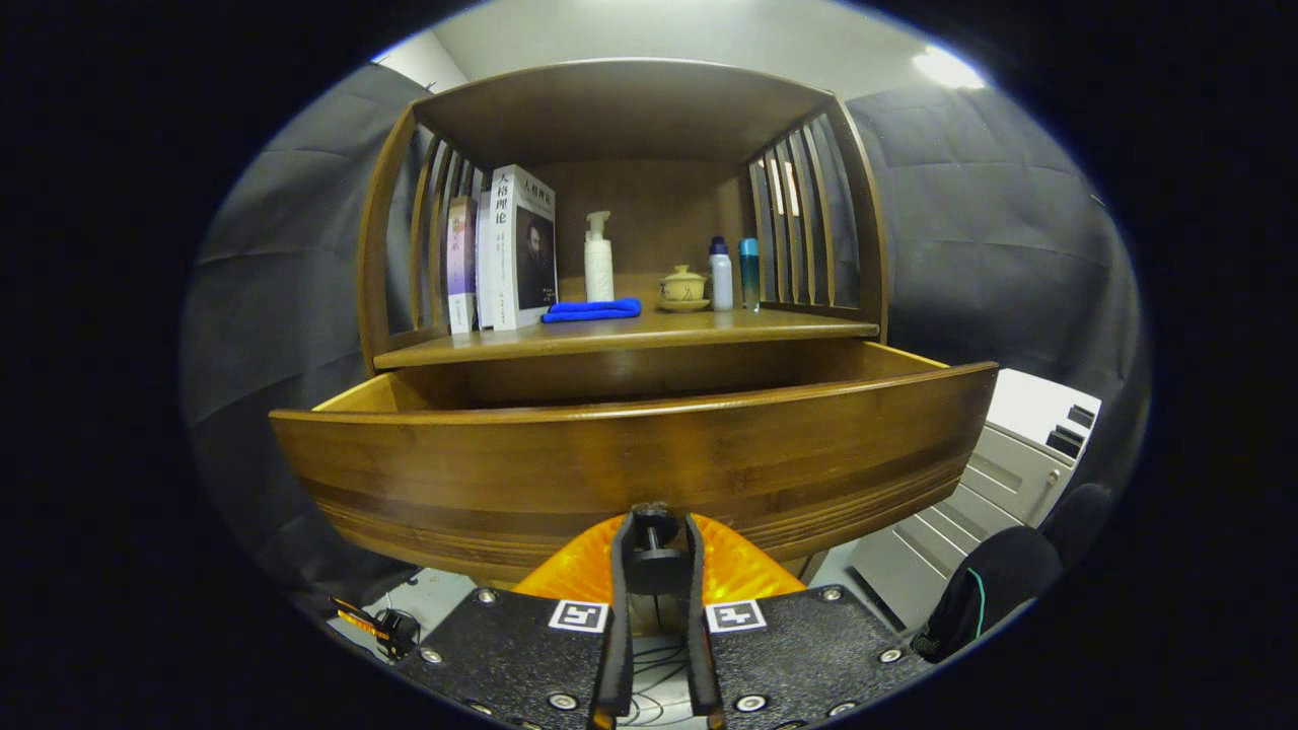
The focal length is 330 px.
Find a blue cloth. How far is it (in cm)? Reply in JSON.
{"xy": [591, 310], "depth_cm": 45.8}
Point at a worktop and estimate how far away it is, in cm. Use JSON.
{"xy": [629, 334], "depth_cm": 28.0}
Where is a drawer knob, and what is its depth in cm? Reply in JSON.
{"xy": [652, 525], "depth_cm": 13.3}
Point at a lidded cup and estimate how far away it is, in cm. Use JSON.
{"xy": [682, 286], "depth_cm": 48.8}
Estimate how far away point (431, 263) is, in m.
0.35
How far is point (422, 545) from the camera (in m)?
0.14
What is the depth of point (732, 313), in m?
0.47
